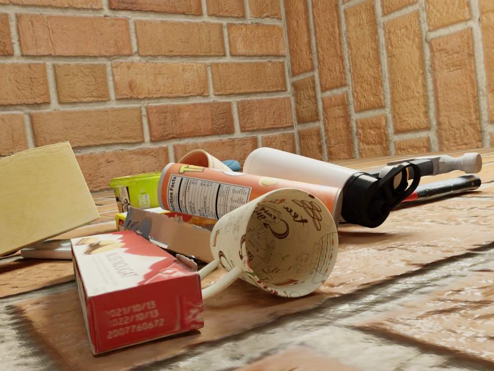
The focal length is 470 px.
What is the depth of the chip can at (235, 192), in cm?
56.1
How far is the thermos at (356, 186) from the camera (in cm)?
63.2
